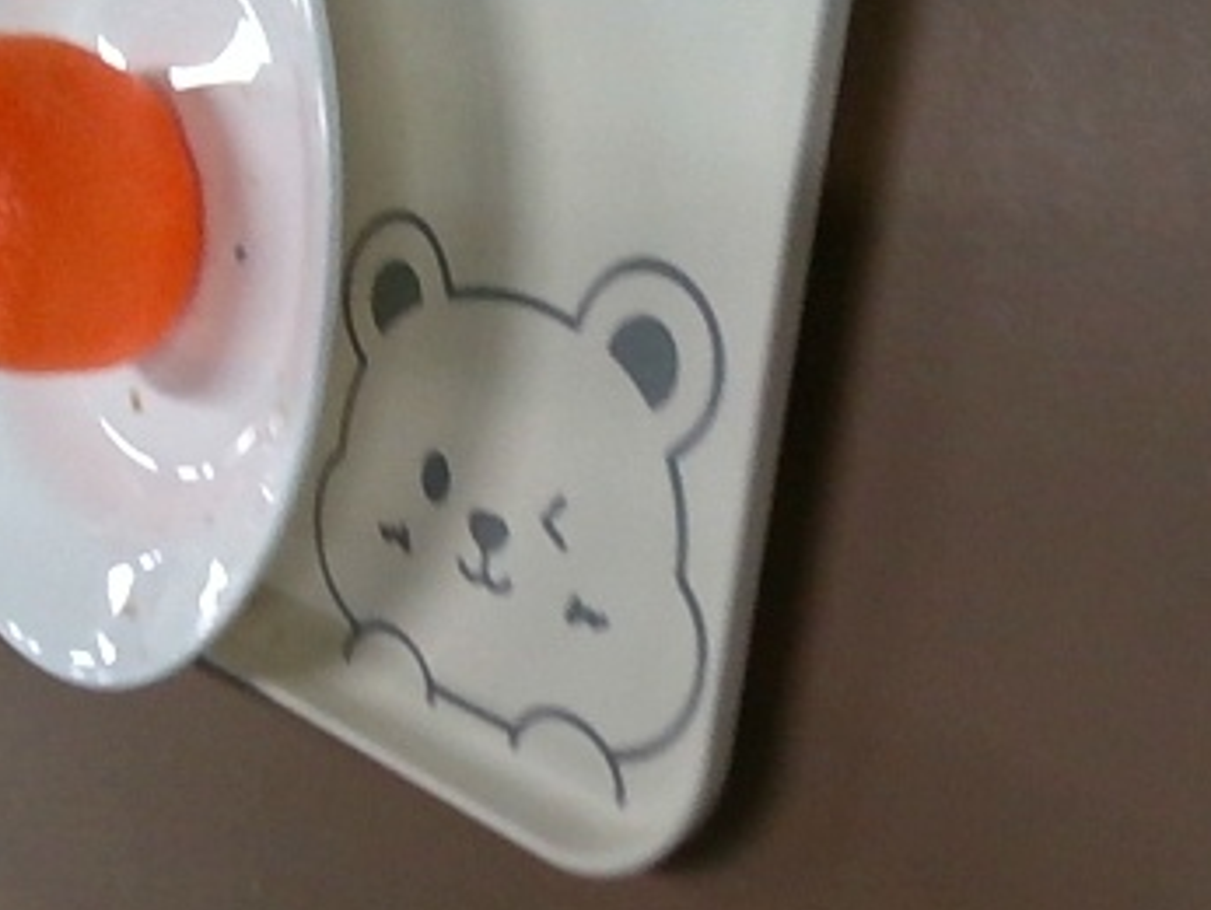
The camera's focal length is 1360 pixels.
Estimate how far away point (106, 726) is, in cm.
39.2
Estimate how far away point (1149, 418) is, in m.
0.181
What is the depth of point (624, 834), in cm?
25.0
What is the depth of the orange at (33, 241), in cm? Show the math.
Physical span ≈ 7.1 cm
Edge pixels: (33, 36), (33, 369)
Apparent span = 369 - 36 = 333 px
Depth = focal length * physical span / apparent span = 1360 * 7.1 / 333 = 29.0 cm
